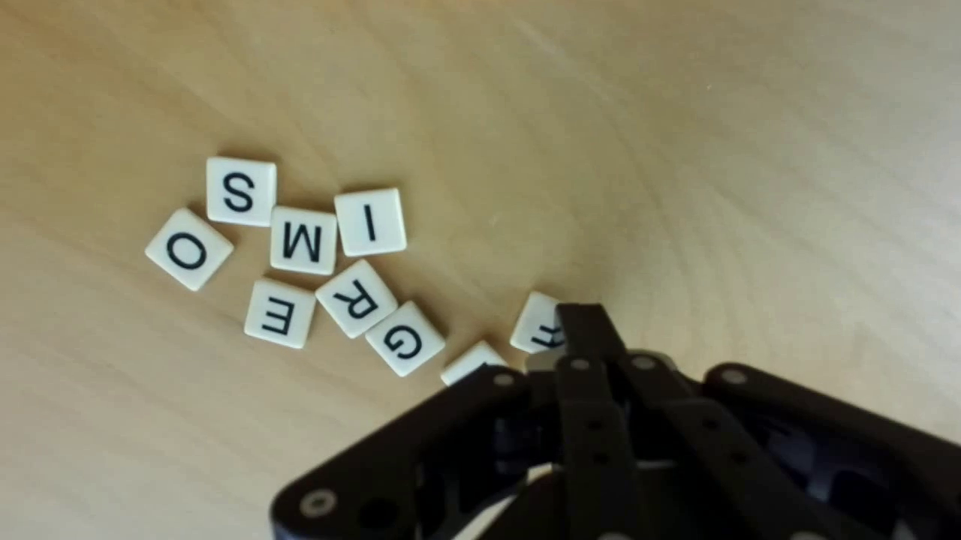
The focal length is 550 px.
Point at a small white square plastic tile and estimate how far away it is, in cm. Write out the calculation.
Location: (405, 340)
Endpoints: (387, 317), (424, 362)
Size in pixels = sqrt((424 - 387)^2 + (362 - 317)^2) = 58 px
Real size ≈ 1.9 cm
Distance from the camera = focal length * real size / size in pixels = 550 * 1.9 / 58 = 18.0 cm
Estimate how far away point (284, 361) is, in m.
0.178
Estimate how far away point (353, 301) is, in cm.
17.2
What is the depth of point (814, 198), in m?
0.166
